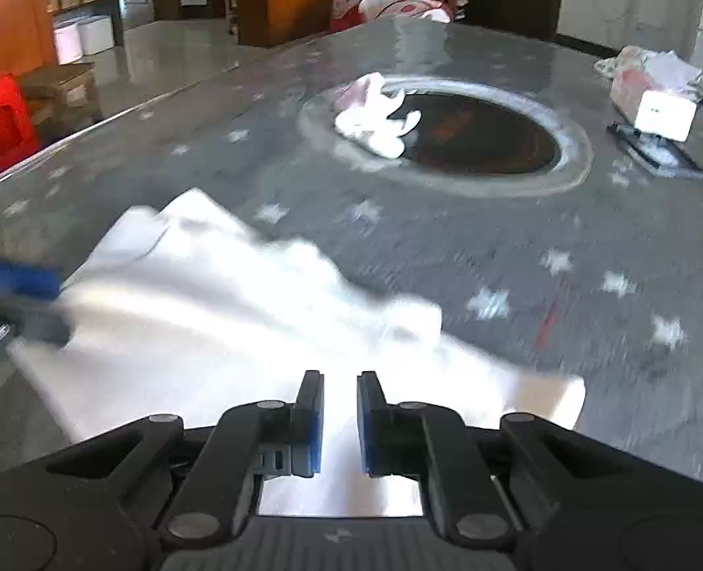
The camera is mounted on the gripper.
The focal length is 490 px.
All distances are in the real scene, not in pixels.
I'm wondering how far the spot at pixel <376, 51> is from the spot at pixel <282, 12>. Roughly is fine.
Best guess: 2.95 meters.

I'm wondering how far the spot at pixel <587, 134> is from the spot at pixel <196, 475>. Roughly is fine.
Best guess: 0.57 meters.

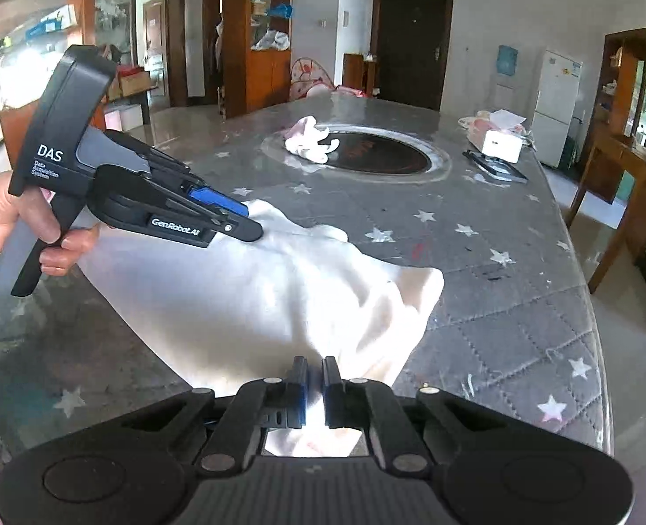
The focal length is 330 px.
I'm wondering how far the spot at pixel <323, 442> is from the spot at pixel <588, 197>. Roughly is fine.
Best guess: 3.84 meters.

I'm wondering how far the spot at pixel <549, 254> is from the spot at pixel <321, 156>. Roughly is fine.
Best guess: 0.33 meters.

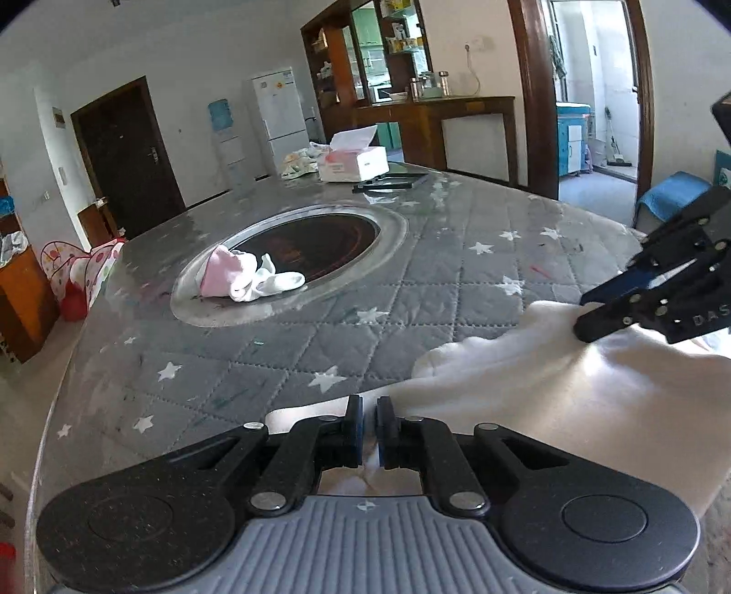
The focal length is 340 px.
I'm wondering how far the spot at pixel <167, 250> is from the spot at pixel <277, 103>. Roughly is fine.
Best guess: 3.59 meters.

I'm wondering how far the spot at pixel <360, 162> is from the spot at pixel <113, 135>. Roughly is fine.
Best guess: 4.28 meters.

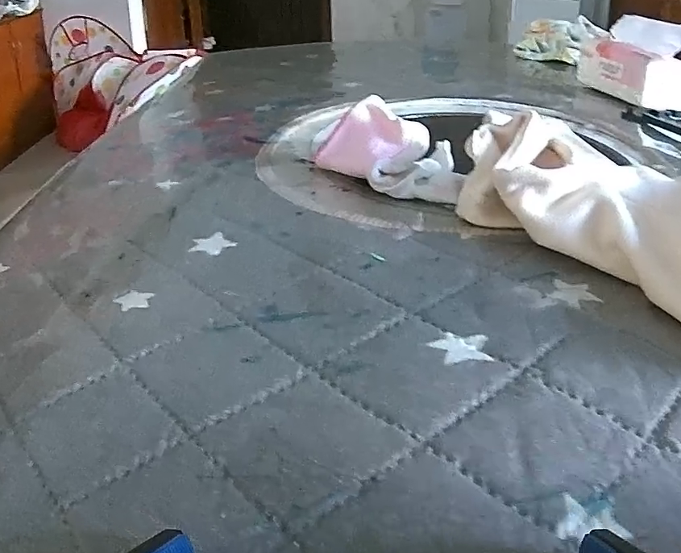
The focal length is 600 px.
I'm wondering how far the spot at pixel <546, 271> is from the spot at pixel <28, 30>. Roughly is fine.
Best guess: 3.74 meters.

I'm wondering how far the spot at pixel <123, 97> is from the spot at pixel <73, 43>. Roughly is fine.
Best guess: 0.90 meters.

